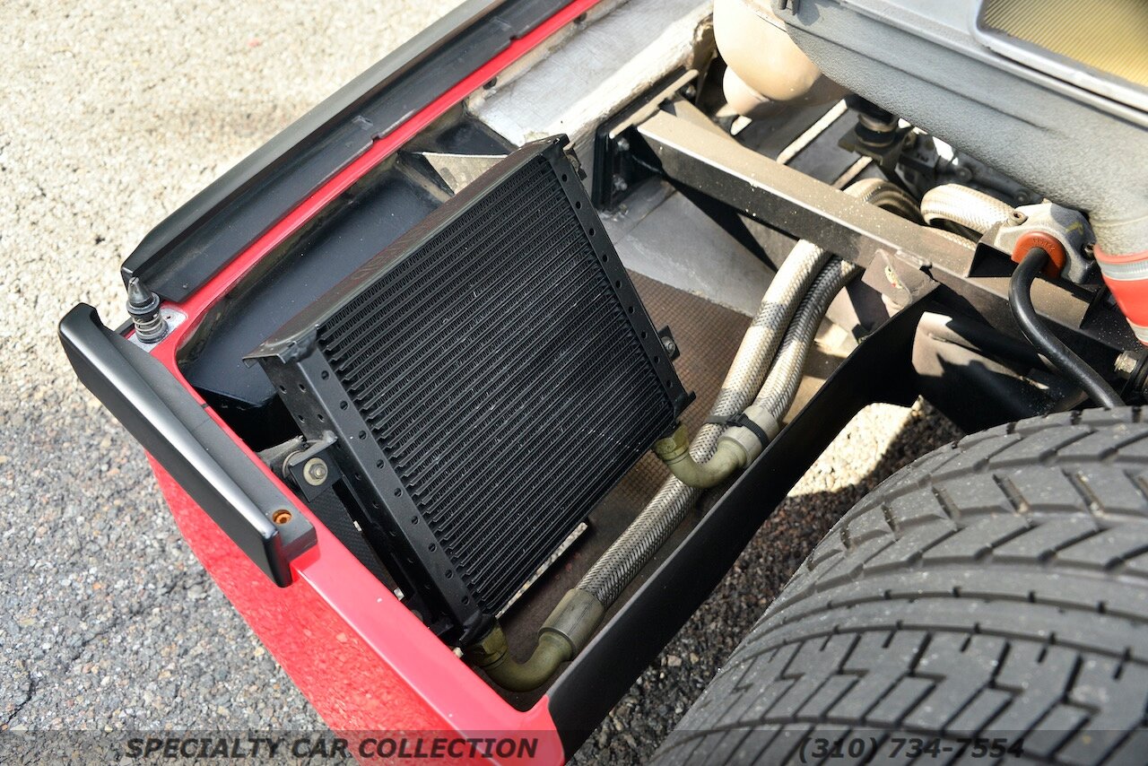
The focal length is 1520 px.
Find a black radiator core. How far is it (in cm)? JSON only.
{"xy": [482, 382], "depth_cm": 122.9}
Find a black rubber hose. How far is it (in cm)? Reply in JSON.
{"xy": [1048, 338], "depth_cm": 123.2}
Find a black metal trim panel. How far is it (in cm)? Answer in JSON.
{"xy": [186, 443], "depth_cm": 114.1}
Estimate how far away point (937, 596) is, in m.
1.012
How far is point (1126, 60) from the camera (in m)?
1.059
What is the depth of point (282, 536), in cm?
109.7
